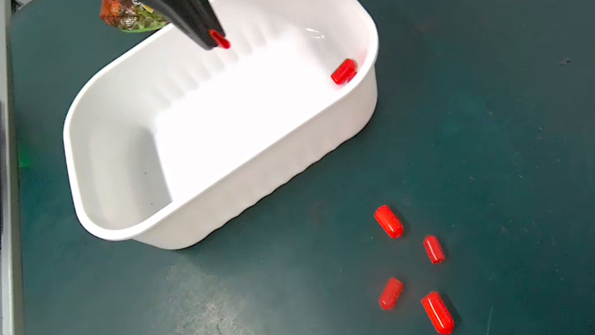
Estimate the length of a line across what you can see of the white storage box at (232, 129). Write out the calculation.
Physical size ~ 17.2 cm
Edges: (164, 28), (273, 189)
Size in pixels = sqrt((273 - 164)**2 + (189 - 28)**2) = 194 px
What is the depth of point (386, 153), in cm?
31.7
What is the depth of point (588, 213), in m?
0.261
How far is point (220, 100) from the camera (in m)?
0.382
